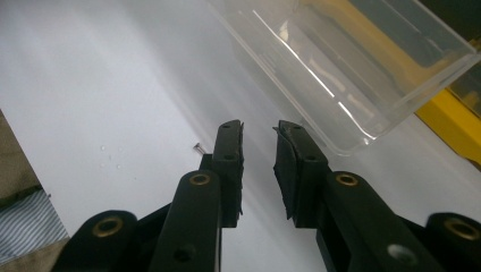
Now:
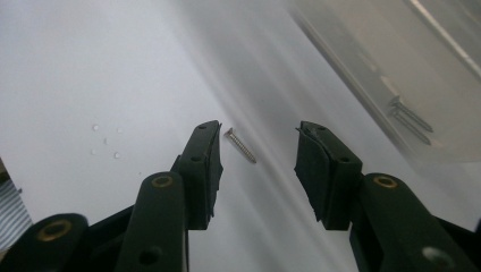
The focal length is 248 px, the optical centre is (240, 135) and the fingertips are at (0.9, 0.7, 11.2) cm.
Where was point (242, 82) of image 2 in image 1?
[206, 110]
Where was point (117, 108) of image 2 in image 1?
[118, 133]
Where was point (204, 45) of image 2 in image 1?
[179, 86]
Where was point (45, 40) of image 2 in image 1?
[65, 86]
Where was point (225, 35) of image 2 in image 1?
[194, 78]
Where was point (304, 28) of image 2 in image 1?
[249, 70]
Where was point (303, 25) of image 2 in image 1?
[248, 68]
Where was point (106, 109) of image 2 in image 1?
[110, 134]
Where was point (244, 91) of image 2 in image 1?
[208, 116]
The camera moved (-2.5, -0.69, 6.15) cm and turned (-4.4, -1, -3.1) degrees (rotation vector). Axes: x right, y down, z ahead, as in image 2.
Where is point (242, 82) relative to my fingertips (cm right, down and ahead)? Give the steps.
In image 1: (206, 110)
Lens distortion: small
With the camera's turn undone = (206, 110) rotated by (4.4, 1, 3.1) degrees = (212, 89)
Disparity in x = 212 - 242 = -30 px
Pixels from centre = 212 - 240 = -28 px
Depth = (focal length · move right - pixels from centre · move ahead) / disparity = (248 · (-2.5) - (-28) · 6.15) / (-30) = (-620 - (-172.2)) / (-30) = -447.8 / (-30) = 14.9 cm
Right of the camera = (x - centre x) · depth / focal length = (242 - 240) · 14.9 / 248 = 0.1 cm
Down from the camera = (y - centre y) · depth / focal length = (82 - 135) · 14.9 / 248 = -3.2 cm
Offset = (right, down, depth) - fingertips = (0.1, -3.2, 14.9) - (0.9, 0.7, 11.2) = (-0.8, -3.9, 3.7) cm
Between the fingers? no
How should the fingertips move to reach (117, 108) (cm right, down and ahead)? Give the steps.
In image 1: (118, 133)
Lens distortion: small
With the camera's turn undone = (118, 133) rotated by (4.4, 1, 3.1) degrees = (124, 108)
Disparity in x = 124 - 117 = 7 px, too small to triangulate
Depth by eye ≈ 14.9 cm
Right of the camera = (x - centre x) · depth / focal length = (117 - 240) · 14.9 / 248 = -7.4 cm
Down from the camera = (y - centre y) · depth / focal length = (108 - 135) · 14.9 / 248 = -1.6 cm
Offset = (right, down, depth) - fingertips = (-7.4, -1.6, 14.9) - (0.9, 0.7, 11.2) = (-8.3, -2.3, 3.7) cm
Between the fingers? no
